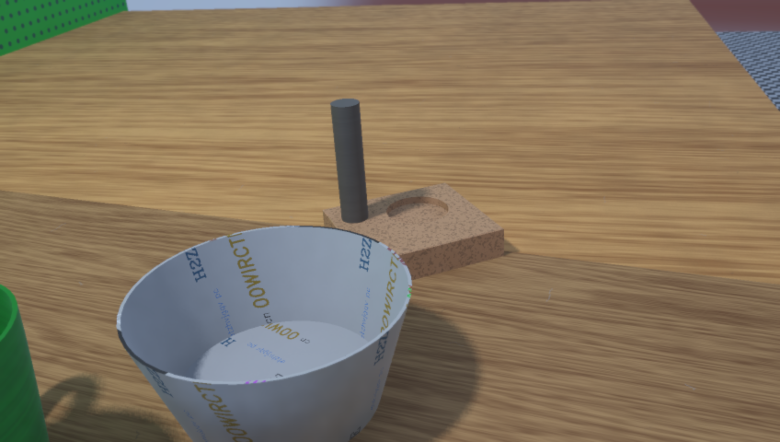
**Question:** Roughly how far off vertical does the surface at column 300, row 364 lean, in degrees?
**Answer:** about 90 deg

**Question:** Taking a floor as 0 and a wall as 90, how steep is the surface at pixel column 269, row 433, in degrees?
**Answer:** about 73 deg

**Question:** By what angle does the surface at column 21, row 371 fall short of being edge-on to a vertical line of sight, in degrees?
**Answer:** about 4 deg

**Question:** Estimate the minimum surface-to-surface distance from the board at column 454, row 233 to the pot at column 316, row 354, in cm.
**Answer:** about 3 cm

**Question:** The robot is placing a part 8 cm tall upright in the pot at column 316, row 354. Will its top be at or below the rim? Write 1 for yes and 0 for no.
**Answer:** 0

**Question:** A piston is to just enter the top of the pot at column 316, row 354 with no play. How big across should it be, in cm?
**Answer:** about 10 cm

